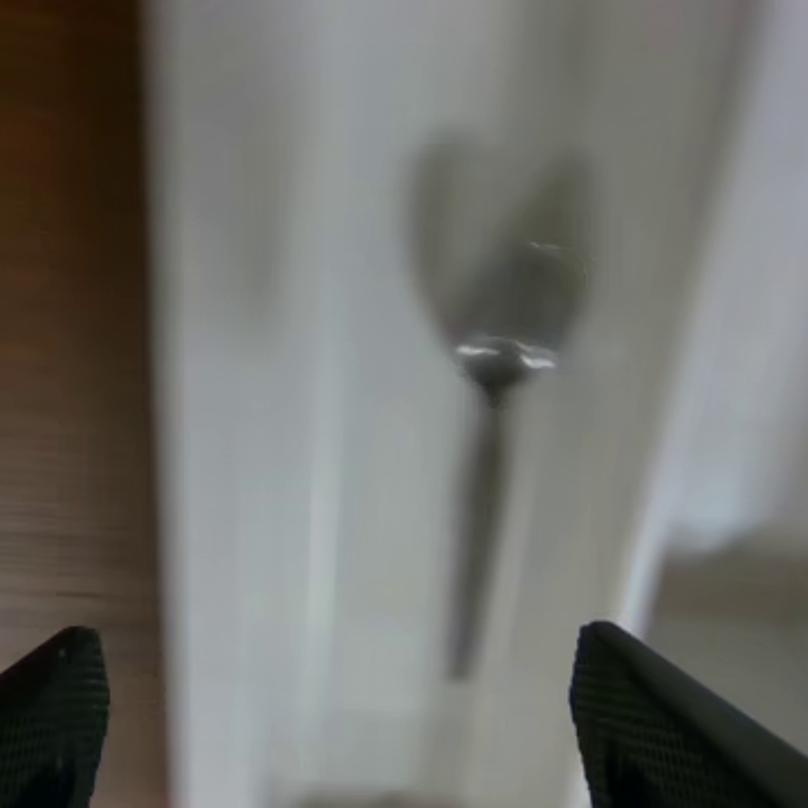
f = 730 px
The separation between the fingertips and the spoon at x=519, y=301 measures 106 mm.
